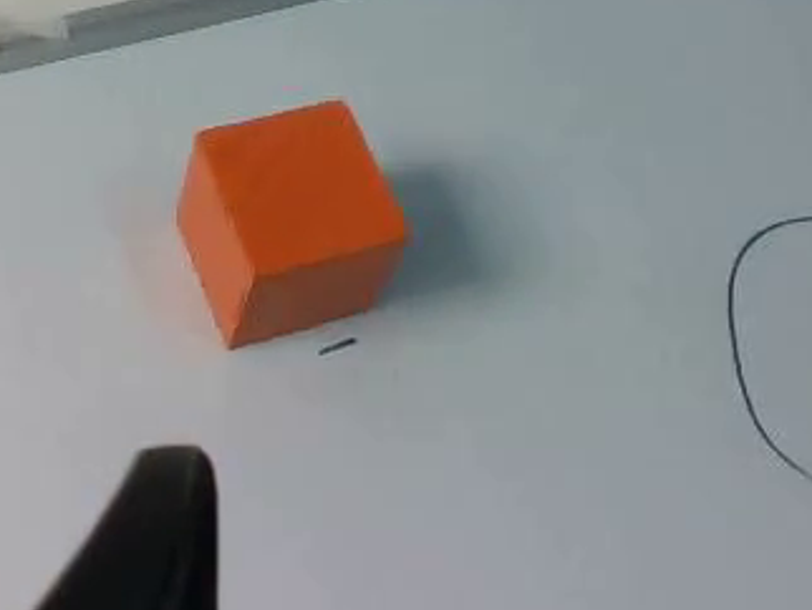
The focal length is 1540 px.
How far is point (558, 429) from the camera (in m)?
0.480
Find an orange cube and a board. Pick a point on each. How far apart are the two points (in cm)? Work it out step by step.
Orange cube: at (291, 223), depth: about 44.4 cm
Board: at (525, 487), depth: about 46.8 cm
Difference in the image plane: about 10.8 cm
Depth difference = 46.8 - 44.4 = 2.4 cm
Total distance = sqrt(difference in the image plane^2 + depth difference^2) = sqrt(10.8^2 + 2.4^2) = 11.1 cm
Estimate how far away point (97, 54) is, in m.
0.529
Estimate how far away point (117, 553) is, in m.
0.094
